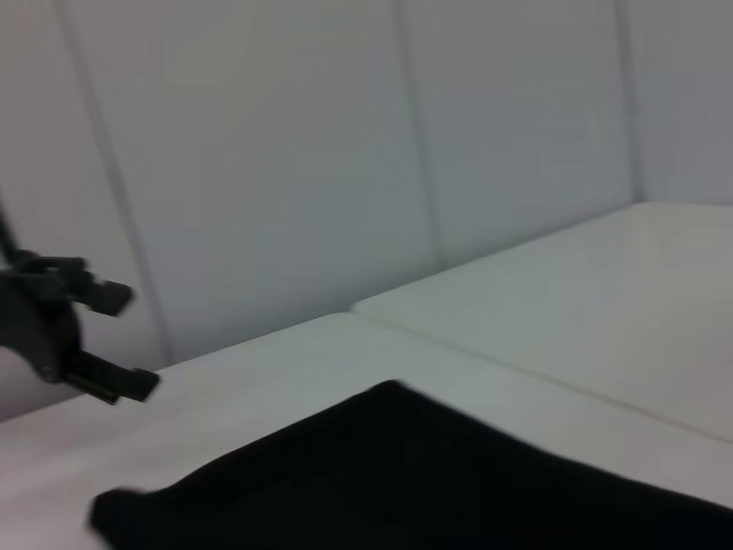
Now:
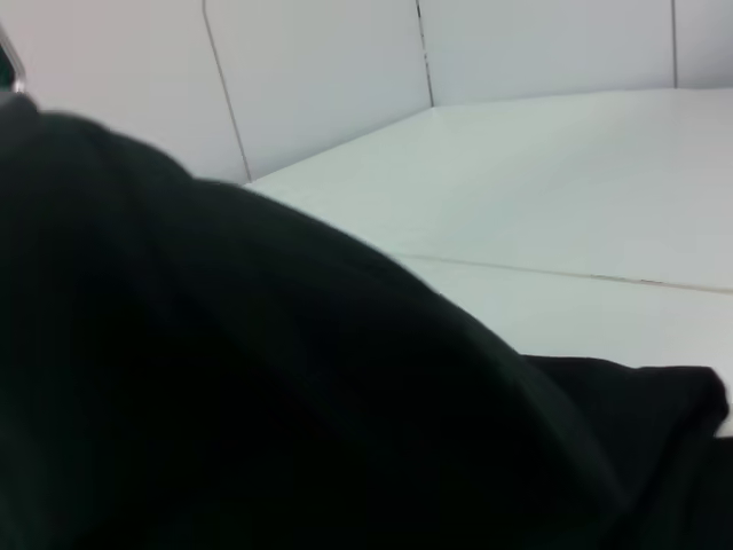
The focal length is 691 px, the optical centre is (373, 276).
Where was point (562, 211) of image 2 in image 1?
out of view
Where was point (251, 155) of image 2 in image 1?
[446, 243]
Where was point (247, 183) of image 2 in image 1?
[440, 270]
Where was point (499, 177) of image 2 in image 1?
[716, 308]
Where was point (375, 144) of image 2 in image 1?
[573, 241]
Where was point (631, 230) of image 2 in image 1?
out of view
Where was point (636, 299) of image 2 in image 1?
out of view
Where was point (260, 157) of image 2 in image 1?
[455, 245]
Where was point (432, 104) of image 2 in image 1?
[635, 200]
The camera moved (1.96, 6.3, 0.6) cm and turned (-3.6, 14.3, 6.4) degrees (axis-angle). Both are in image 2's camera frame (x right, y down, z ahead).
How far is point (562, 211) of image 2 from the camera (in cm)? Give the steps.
In image 1: out of view, so can't triangulate
Depth: about 58.1 cm
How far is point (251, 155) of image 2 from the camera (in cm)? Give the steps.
In image 1: (446, 243)
Lens distortion: small
Corrected for the turn = (446, 243) rotated by (3.6, -14.3, -6.4) degrees = (266, 201)
Disparity in y = 201 - 155 = 46 px
Pixels from centre = 201 - 276 = -75 px
Depth = (focal length * move down - pixels from centre * move ahead) / disparity = (691 * 6.3 - (-75) * 0.6) / 46 = (4353.3 - (-45)) / 46 = 4398.3 / 46 = 95.6 cm
